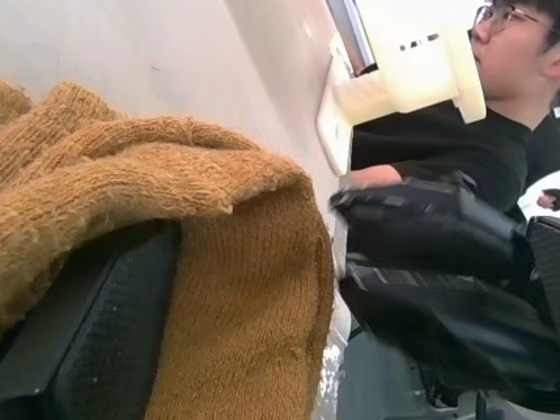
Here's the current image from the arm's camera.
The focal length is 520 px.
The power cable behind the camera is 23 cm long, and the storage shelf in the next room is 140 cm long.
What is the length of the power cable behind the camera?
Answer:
23 cm
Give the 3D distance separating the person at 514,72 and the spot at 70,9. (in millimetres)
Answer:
About 885 mm.
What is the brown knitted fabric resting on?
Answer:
The brown knitted fabric is resting on a pale, smooth tabletop.
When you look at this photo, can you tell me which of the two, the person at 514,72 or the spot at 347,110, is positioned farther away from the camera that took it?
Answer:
The farther one is the person at 514,72.
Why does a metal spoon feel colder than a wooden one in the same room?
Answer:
Metal conducts heat away from your hand faster than wood does.
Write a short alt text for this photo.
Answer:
A sideways view of a brown knitted cloth on a pale surface, with a black gripper and a person wearing glasses nearby.
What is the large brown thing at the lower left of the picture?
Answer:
A knitted garment or cloth
